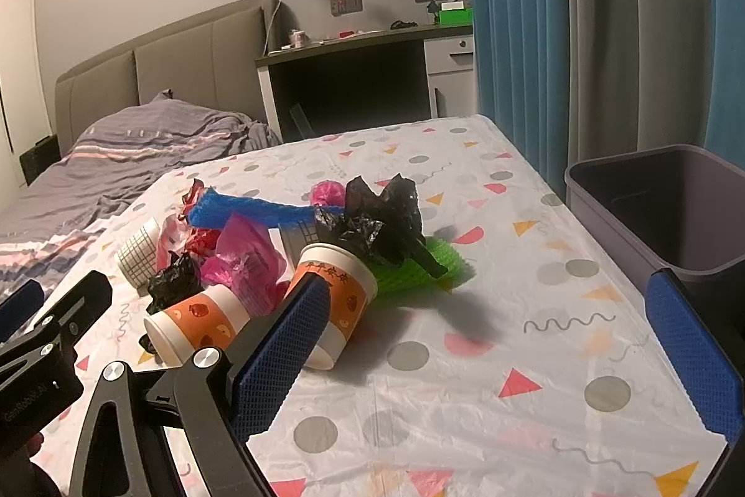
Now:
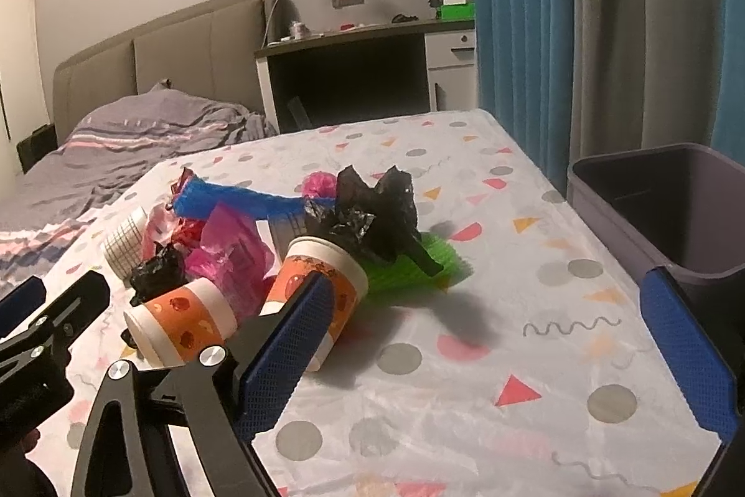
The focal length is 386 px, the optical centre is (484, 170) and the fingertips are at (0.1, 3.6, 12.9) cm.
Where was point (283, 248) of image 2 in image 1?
[295, 254]
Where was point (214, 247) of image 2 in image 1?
[229, 255]
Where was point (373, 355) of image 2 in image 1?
[383, 354]
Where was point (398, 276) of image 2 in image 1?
[404, 278]
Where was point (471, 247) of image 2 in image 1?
[473, 250]
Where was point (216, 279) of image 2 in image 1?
[232, 286]
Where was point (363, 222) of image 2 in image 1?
[372, 229]
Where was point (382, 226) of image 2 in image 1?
[388, 231]
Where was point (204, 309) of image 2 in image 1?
[222, 314]
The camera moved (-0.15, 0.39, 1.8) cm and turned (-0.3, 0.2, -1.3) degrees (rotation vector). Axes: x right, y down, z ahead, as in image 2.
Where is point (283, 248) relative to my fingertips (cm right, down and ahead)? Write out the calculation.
Match in image 1: (295, 254)
Lens distortion: too large to triangulate
Depth by eye ≈ 28.4 cm
Right of the camera ≈ -16.7 cm
Down from the camera ≈ 6.5 cm
From the fingertips = (right, down, depth) − fingertips = (-16.7, 6.5, 28.4) − (0.1, 3.6, 12.9) = (-16.8, 2.9, 15.5) cm
Would the fingertips close on that exact spot? no
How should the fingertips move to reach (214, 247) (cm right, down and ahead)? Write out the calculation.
Match in image 1: (229, 255)
Lens distortion: too large to triangulate
Depth by eye ≈ 24.9 cm
Right of the camera ≈ -21.7 cm
Down from the camera ≈ 6.2 cm
From the fingertips = (right, down, depth) − fingertips = (-21.7, 6.2, 24.9) − (0.1, 3.6, 12.9) = (-21.8, 2.6, 12.0) cm
Would the fingertips close on that exact spot? no
